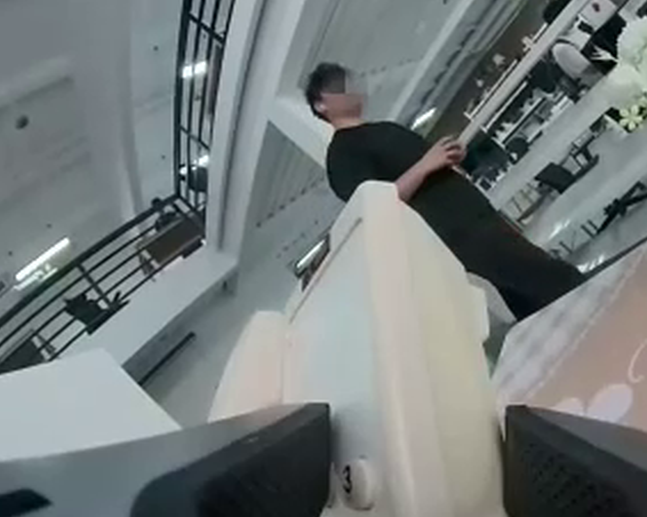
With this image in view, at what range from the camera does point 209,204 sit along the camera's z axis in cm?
367.2

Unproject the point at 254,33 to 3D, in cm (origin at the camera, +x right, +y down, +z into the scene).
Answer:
(-51.4, -144.6, 205.0)

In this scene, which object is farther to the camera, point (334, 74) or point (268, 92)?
point (268, 92)

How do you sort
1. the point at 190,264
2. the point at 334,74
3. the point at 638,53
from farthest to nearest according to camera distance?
the point at 190,264
the point at 334,74
the point at 638,53

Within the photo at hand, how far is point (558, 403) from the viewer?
1.199 feet

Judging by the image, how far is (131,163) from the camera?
511.0cm

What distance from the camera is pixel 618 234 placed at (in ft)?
5.866

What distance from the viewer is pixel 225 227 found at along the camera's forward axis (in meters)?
3.925

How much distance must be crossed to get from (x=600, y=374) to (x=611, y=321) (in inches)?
3.51

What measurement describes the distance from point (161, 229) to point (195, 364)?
5.736 feet

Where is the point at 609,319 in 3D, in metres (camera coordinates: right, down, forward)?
(0.392, 0.094, 0.372)

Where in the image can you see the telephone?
(398, 412)

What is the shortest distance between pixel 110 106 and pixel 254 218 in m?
2.694

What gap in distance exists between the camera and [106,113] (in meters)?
4.289

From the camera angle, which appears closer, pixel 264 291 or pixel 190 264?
pixel 190 264

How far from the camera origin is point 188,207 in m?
4.583

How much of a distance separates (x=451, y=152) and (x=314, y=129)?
4.281 ft

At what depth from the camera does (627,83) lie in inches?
7.72
